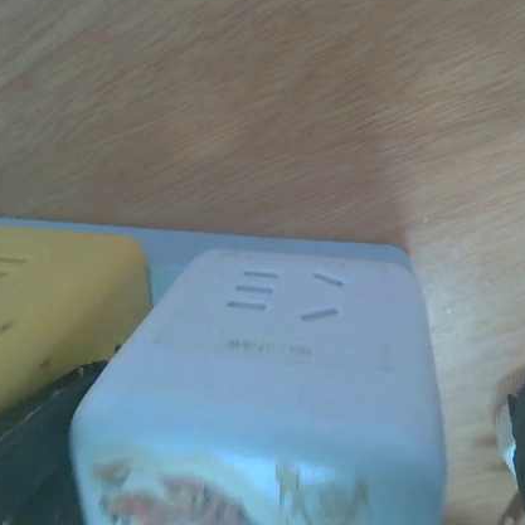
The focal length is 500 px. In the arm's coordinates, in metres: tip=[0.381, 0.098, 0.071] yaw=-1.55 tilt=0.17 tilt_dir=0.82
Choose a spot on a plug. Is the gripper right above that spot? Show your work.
Plug: pixel (271, 398)
Where the gripper would land: (314, 394)
Offset right in the image ≈ -0.004 m
Offset up in the image ≈ 0.014 m
Image right, in the arm's axes = (cos(yaw), sin(yaw)) = (cos(-1.55), sin(-1.55)) = (0.021, -1.000)
Image up, in the arm's axes = (-sin(yaw), cos(yaw)) = (1.000, 0.021)
Move = offset right · image right + offset up · image up = -0.004 · (0.021, -1.000) + 0.014 · (1.000, 0.021) = (0.014, 0.004) m
Target = tip + move = (0.381, 0.098) + (0.014, 0.004) = (0.395, 0.102) m
Length of the move = √(0.014² + 0.004²) = 0.015 m
Lined up (within 0.02 m)? 0.015 < 0.02, so yes
